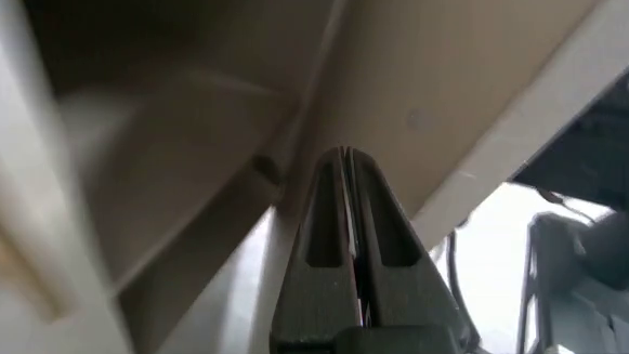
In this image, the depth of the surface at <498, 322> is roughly 0.878 meters.
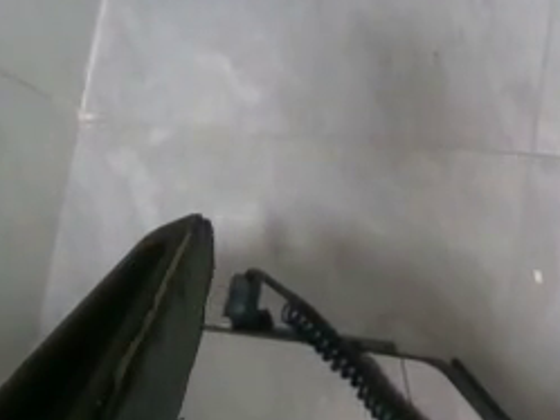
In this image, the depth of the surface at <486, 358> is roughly 0.705 meters.
